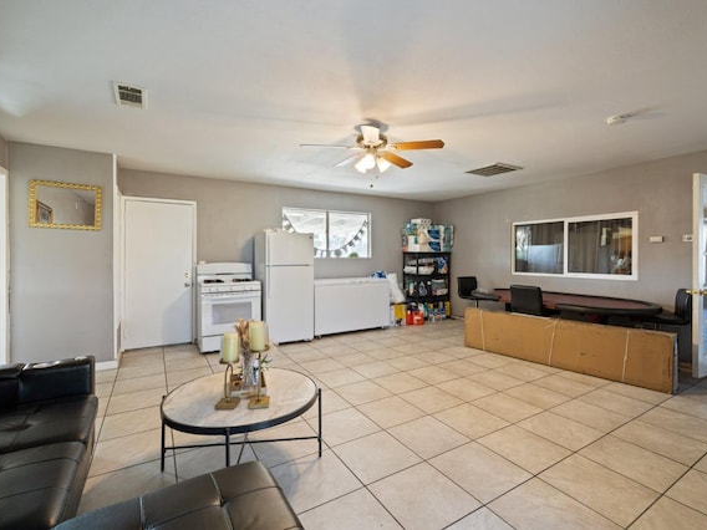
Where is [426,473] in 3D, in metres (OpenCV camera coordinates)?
(0.45, 1.27, 2.10)

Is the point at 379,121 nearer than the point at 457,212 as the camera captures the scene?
Yes

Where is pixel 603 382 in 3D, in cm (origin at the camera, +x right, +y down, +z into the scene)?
(258, 121, 351)

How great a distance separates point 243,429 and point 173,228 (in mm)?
4112

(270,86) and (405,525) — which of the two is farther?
(270,86)

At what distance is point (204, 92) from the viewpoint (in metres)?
2.61

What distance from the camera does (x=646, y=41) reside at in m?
1.91

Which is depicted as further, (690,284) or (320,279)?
(320,279)

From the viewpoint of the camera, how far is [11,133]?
3.44 m

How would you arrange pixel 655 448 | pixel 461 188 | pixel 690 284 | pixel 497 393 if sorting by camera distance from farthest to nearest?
pixel 461 188
pixel 690 284
pixel 497 393
pixel 655 448

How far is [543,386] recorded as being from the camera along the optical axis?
3439 millimetres

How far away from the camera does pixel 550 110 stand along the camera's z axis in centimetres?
280

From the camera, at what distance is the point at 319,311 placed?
18.2 ft

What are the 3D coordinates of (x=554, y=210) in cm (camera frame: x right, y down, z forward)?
(317, -86, 537)

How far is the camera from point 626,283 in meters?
4.52

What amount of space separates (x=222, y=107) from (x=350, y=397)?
2.76 meters

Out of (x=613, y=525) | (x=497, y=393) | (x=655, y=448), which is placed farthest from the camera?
(x=497, y=393)

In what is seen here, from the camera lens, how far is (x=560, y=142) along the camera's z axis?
359cm

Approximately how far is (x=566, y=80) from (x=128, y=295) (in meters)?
5.46

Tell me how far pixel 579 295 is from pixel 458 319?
2464mm

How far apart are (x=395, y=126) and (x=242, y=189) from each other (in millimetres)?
3259

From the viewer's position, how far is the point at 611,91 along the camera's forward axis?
2476 millimetres

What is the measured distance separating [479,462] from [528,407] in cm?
104
